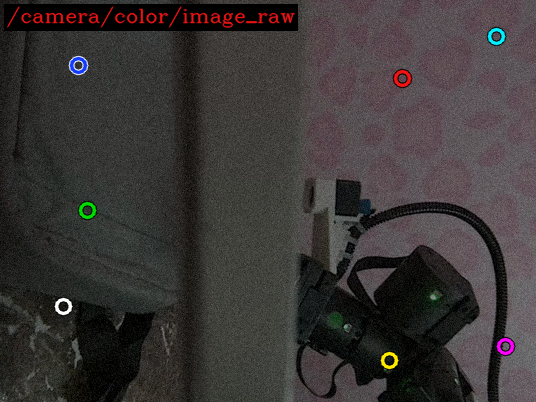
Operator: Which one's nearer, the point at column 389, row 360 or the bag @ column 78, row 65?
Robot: the bag @ column 78, row 65
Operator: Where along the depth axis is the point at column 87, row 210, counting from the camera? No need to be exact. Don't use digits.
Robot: thirty-one centimetres
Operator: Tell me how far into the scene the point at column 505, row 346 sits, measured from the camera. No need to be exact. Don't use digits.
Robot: seventy-seven centimetres
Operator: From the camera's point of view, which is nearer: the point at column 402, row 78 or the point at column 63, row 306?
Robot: the point at column 63, row 306
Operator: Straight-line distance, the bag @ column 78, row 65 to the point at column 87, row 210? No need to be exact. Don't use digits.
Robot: nine centimetres
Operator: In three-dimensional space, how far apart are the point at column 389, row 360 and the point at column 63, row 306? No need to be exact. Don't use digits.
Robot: thirty centimetres
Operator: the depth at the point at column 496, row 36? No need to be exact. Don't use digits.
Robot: seventy-five centimetres
